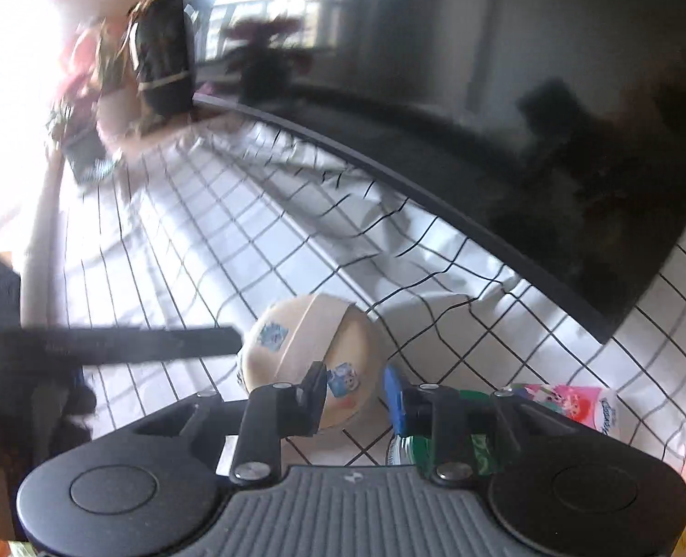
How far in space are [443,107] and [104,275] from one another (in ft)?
1.325

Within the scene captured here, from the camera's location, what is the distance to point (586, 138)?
0.138 meters

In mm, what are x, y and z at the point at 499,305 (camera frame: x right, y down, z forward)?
(131, 22, 267)

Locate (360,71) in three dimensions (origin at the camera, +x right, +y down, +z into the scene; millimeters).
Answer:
(13, -170, 245)

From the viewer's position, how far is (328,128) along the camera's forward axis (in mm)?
315

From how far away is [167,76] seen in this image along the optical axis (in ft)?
1.835

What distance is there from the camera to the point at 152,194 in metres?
0.403

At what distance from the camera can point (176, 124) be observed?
64.6 centimetres

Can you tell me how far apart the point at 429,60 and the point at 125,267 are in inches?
15.01

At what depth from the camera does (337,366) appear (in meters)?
0.191

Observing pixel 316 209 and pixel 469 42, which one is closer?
pixel 469 42

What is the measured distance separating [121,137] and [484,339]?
2.915ft

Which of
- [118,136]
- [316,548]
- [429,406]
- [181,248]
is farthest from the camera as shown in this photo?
[118,136]

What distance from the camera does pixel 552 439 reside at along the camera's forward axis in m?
0.057

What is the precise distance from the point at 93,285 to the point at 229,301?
0.731ft

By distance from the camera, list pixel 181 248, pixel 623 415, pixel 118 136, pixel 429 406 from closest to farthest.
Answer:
pixel 429 406 → pixel 623 415 → pixel 181 248 → pixel 118 136

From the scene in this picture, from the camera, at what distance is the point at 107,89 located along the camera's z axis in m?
0.667

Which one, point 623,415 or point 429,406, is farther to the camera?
point 623,415

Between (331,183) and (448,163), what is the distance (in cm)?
17.0

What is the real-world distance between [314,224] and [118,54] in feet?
2.983

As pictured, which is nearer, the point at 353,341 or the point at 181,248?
the point at 353,341

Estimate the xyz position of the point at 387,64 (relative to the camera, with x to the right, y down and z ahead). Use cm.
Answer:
(3.2, -16.2, 22.2)

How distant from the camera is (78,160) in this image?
1.767 ft
